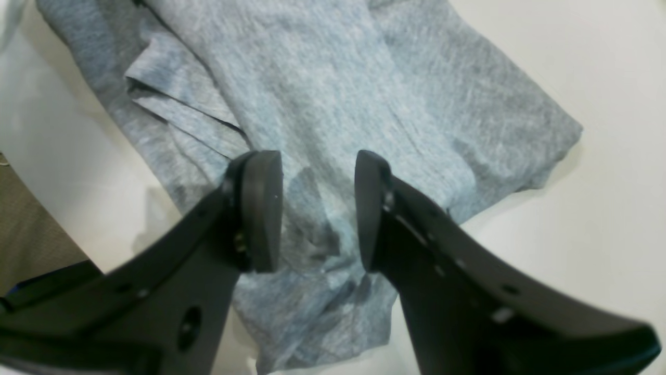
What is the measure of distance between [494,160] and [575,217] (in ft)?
0.269

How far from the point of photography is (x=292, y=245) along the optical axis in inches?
6.84

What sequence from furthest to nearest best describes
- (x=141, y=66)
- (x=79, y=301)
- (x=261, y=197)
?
(x=141, y=66) → (x=261, y=197) → (x=79, y=301)

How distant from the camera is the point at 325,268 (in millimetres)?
170

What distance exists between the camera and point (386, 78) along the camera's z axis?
18.5 centimetres

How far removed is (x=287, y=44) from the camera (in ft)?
0.570

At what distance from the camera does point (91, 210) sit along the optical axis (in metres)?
0.172

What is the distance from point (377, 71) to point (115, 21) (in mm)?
164

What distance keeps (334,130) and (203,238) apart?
0.118 metres

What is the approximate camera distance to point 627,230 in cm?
20.9

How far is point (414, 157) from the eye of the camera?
0.180 m

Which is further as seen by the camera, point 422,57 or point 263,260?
point 422,57

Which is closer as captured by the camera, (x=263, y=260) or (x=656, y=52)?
(x=263, y=260)

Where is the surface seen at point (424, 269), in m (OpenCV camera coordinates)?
(0.023, 0.020, 0.071)

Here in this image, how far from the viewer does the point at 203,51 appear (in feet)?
0.557

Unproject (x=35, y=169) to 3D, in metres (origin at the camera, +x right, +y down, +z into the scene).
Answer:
(-0.177, -0.011, 0.168)

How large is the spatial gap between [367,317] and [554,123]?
0.582ft

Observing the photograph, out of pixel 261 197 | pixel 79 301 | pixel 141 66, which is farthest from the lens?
pixel 141 66

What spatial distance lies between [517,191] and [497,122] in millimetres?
51

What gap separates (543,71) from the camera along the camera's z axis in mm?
196

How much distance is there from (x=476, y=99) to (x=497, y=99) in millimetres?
13

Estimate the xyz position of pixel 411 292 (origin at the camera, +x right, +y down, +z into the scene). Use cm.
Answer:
(2.2, 2.9, 7.9)

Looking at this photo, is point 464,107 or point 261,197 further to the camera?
point 464,107
